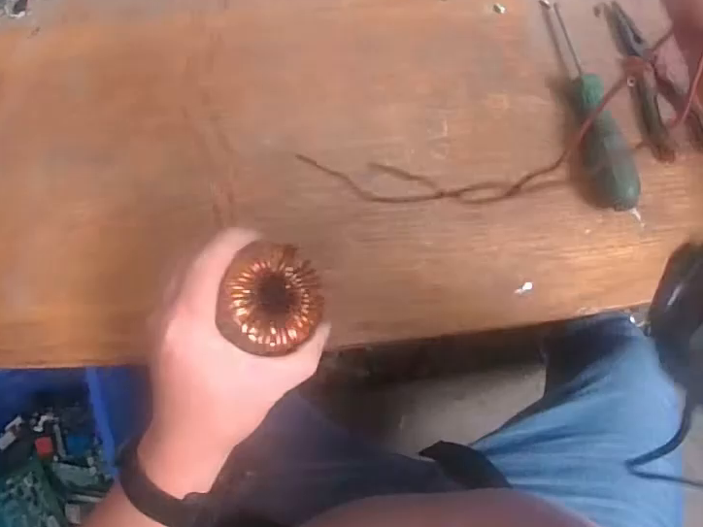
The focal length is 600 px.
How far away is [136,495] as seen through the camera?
12.34 inches

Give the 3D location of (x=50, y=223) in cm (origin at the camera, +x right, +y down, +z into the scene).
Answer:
(-23.9, -2.6, 43.2)

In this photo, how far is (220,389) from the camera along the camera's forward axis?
0.989 ft

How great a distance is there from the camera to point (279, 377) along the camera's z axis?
1.052ft

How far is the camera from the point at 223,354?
0.297 metres

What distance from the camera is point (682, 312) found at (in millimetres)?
145

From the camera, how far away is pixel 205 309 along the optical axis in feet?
0.978

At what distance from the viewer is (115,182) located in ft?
1.435

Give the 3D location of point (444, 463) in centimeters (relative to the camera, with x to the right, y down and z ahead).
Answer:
(8.8, 19.7, 55.9)

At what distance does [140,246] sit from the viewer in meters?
0.427

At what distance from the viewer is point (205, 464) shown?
31.5 cm
